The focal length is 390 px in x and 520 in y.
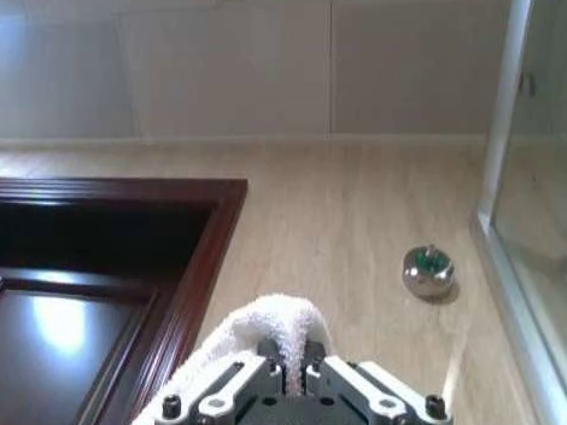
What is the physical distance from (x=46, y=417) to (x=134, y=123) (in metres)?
0.757

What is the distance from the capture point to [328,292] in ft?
2.387

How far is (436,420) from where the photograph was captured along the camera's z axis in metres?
0.128

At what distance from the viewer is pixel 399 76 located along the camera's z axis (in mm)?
1081

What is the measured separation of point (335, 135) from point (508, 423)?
76.8cm

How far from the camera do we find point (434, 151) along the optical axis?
3.609 feet

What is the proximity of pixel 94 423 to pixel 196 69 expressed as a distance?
0.777 meters

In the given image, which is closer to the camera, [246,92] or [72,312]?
[72,312]

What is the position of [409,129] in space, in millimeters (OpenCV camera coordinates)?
(358, -177, 1133)

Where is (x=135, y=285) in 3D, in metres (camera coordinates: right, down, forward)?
(-0.369, 0.136, 0.959)

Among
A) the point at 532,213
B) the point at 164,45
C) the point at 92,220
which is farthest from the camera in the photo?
the point at 164,45

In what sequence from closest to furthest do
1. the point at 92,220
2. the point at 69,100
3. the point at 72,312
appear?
the point at 72,312 < the point at 92,220 < the point at 69,100

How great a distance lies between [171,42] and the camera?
1141mm

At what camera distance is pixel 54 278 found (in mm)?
996

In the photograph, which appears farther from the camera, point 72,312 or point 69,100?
point 69,100

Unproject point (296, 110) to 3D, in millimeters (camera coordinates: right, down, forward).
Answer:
(36, -226, 1165)

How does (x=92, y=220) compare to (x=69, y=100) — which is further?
(x=69, y=100)

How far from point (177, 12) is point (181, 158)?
312 millimetres

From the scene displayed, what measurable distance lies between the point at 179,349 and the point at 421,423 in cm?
55.2

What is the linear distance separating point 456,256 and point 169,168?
2.588 ft

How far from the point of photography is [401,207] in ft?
3.006

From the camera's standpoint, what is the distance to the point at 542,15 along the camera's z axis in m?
0.649

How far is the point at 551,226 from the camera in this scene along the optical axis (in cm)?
61.0
